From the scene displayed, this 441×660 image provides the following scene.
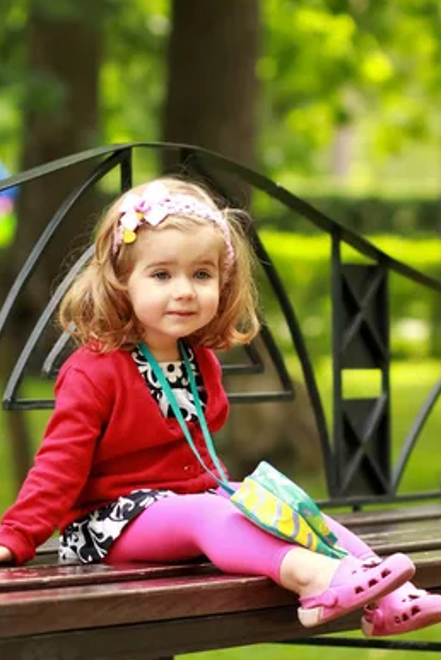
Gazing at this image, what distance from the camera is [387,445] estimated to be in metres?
9.14

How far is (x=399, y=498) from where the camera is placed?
915 cm

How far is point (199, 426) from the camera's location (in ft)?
22.6

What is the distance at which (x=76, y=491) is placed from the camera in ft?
21.2

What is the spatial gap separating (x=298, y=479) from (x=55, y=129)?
16.5 ft

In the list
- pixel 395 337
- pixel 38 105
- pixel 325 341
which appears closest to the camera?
pixel 38 105

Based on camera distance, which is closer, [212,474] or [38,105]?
[212,474]

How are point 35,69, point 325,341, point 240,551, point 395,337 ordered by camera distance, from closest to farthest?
point 240,551 → point 35,69 → point 325,341 → point 395,337

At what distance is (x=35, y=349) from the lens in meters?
7.56

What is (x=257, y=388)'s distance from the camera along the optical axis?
20759 mm

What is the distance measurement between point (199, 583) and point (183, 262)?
914mm

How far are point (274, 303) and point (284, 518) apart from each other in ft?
96.9

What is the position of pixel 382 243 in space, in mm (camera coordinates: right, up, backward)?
(2127, 1137, -44318)

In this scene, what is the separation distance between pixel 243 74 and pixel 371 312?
565 inches

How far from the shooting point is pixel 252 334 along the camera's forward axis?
7.11m

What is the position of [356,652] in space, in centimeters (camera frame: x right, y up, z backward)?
(56, -133, -1386)

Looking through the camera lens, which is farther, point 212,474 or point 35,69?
point 35,69

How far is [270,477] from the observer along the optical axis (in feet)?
20.5

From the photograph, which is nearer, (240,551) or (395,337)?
(240,551)

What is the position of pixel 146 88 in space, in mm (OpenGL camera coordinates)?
(-926, 3013, -41980)

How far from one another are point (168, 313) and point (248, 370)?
6.20ft

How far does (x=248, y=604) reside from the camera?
6.19 metres

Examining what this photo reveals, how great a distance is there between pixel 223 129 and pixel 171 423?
16.5 m
